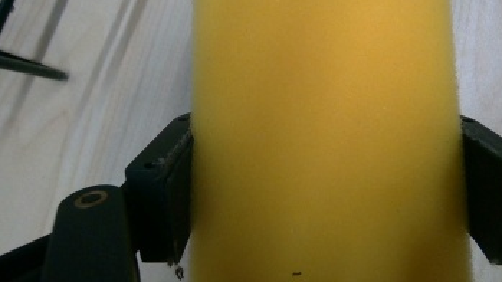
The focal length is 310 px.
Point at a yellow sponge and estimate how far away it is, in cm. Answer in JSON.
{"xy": [322, 115], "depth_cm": 7.6}
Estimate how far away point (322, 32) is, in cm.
7.7
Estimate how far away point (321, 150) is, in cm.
7.5
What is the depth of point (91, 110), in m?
0.133
